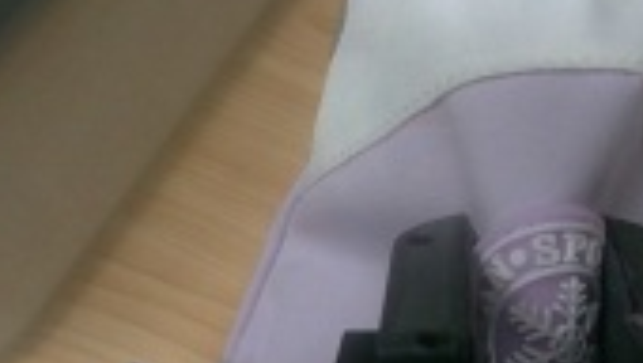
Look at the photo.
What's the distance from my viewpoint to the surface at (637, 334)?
Roughly 7.7 centimetres from the viewpoint.

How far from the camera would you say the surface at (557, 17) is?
I'd say 10.0 centimetres.

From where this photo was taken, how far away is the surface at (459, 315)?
8.0 centimetres.

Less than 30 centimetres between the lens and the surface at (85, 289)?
yep

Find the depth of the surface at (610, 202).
About 10.6 centimetres from the camera.

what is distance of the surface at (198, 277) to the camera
24.7 centimetres from the camera.

